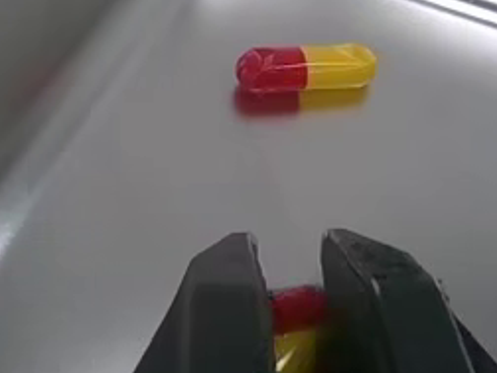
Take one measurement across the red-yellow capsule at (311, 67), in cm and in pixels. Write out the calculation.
Actual size ≈ 2.3 cm
Endpoints: (237, 71), (375, 65)
Size in the image = √((375 − 237)² + (71 − 65)²) = 138 px
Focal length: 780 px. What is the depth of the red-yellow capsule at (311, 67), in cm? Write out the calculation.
Depth = focal length × actual size / size in the image = 780 × 2.3 / 138 = 13.0 cm
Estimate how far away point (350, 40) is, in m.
0.137
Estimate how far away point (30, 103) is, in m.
0.117
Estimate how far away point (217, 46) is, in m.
0.134
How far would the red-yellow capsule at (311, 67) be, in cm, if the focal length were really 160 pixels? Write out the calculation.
Depth = focal length × actual size / size in the image = 160 × 2.3 / 138 = 2.7 cm
